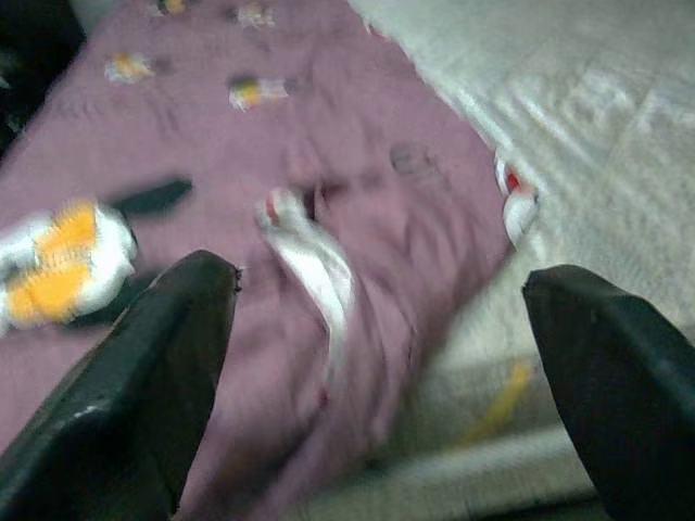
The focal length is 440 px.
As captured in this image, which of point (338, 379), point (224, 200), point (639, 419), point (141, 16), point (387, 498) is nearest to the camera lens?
point (639, 419)

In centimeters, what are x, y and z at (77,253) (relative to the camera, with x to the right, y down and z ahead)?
(-26.4, -0.6, 43.7)

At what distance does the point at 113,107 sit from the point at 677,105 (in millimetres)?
839

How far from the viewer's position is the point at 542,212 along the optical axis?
45.4cm

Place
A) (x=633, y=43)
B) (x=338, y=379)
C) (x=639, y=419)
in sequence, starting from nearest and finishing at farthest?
(x=639, y=419) → (x=338, y=379) → (x=633, y=43)

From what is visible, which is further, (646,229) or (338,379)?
(646,229)

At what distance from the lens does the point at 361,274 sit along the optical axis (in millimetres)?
313

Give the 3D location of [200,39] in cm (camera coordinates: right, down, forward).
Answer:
(-31.5, -47.0, 95.2)

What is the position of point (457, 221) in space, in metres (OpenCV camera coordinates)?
(0.097, -0.033, 0.394)

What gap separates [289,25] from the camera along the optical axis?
3.183 feet

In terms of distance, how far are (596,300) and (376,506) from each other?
35.4 cm

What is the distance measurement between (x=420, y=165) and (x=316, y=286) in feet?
0.818

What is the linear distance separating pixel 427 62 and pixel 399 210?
1.780ft

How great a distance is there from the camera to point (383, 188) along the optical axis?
1.348 feet

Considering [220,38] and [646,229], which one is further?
[220,38]

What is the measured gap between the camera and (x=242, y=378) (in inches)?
11.04

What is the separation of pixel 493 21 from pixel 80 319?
0.972m

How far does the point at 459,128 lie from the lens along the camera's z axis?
1.747 ft

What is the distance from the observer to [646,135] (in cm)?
54.6

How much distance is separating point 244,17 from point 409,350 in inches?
40.03

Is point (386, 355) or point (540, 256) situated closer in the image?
point (386, 355)

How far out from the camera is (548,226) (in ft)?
1.435

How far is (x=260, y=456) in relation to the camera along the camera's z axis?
0.257 metres
